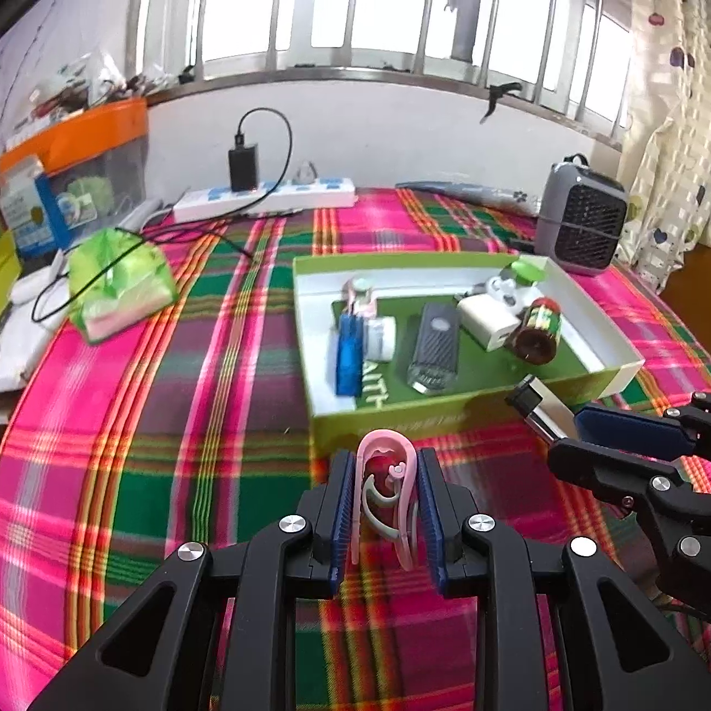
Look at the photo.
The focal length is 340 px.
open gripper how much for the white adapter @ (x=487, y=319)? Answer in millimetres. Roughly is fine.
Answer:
43
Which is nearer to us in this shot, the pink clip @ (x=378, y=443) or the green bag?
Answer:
pink clip
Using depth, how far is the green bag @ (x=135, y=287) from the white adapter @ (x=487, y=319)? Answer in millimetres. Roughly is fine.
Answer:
266
